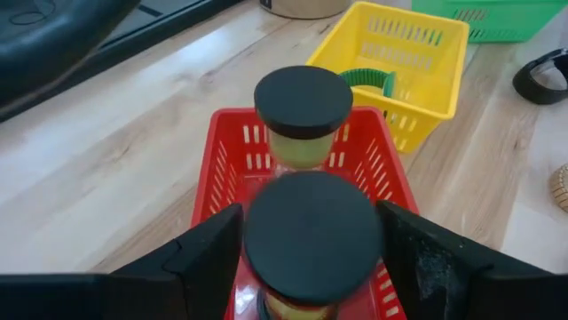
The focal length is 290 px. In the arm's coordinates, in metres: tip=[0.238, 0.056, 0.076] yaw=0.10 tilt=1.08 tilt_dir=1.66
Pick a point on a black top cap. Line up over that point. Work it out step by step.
Black top cap: pixel (303, 93)
Going straight down, the gripper lands at: (312, 213)
Error right in the picture ≈ -0.003 m
Error up in the picture ≈ 0.048 m
Picture right, in the arm's axes = (cos(yaw), sin(yaw)) = (cos(0.10), sin(0.10)) = (0.995, 0.100)
Picture up, in the arm's axes = (-sin(yaw), cos(yaw)) = (-0.100, 0.995)
Move = error right × picture right + error up × picture up = -0.003 × (0.995, 0.100) + 0.048 × (-0.100, 0.995) = (-0.008, 0.047) m
Goal = tip + move = (0.238, 0.056) + (-0.008, 0.047) = (0.230, 0.103) m
Length of the move = √((-0.008)² + 0.047²) = 0.048 m
Lined up before the move (within 0.02 m)? 0.048 ≥ 0.02, so no
